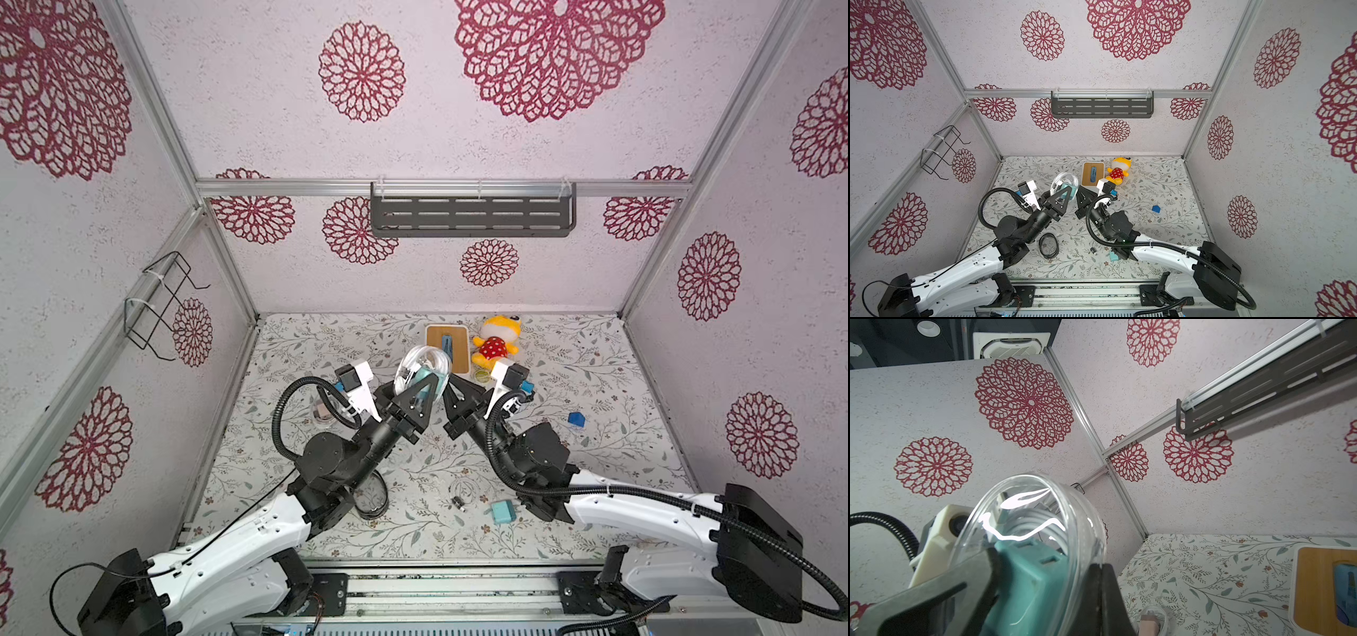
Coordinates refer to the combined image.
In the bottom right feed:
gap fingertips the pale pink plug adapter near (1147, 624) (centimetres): 44.7
